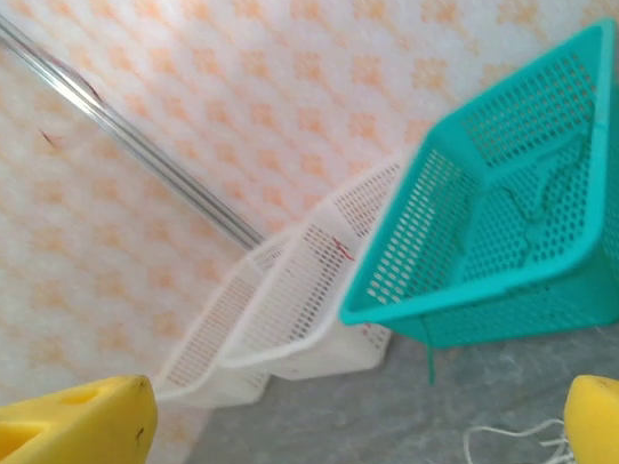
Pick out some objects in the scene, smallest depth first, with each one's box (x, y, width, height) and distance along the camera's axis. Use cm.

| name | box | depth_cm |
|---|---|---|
| white plastic basket | [219, 155, 186, 224] | 68.4 |
| white plastic basket | [154, 229, 141, 179] | 82.6 |

